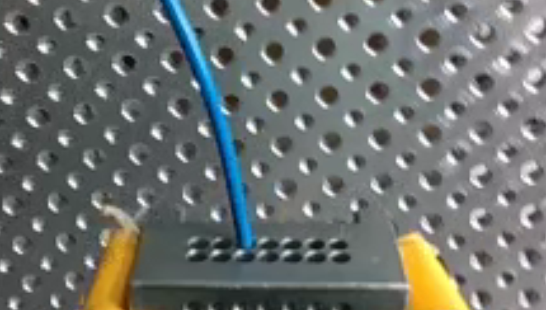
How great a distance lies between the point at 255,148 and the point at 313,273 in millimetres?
194

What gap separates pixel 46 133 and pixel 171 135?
0.05m

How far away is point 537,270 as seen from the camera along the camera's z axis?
0.33 m

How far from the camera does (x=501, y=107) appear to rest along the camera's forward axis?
0.30m

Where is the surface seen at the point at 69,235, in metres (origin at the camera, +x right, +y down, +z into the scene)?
(-0.090, 0.035, 0.338)

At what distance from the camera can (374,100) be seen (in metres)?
0.30

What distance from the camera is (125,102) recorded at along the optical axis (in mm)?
311

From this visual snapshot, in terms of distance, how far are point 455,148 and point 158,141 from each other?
0.12 metres

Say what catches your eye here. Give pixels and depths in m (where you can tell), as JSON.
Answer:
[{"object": "blue cable", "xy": [194, 57]}, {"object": "grey connector", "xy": [270, 268], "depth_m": 0.124}]

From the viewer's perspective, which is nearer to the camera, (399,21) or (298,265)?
(298,265)

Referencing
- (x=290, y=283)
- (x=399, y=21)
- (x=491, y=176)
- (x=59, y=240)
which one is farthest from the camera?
(x=59, y=240)

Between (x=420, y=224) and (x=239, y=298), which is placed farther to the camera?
(x=420, y=224)

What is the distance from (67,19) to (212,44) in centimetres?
5.9

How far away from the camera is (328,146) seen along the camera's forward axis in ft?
1.04

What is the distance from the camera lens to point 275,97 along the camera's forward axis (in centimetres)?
31.1

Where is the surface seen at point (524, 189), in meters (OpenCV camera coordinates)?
(0.103, 0.014, 0.315)

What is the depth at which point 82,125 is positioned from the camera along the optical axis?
31.5 cm

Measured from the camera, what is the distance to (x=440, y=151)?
0.31m
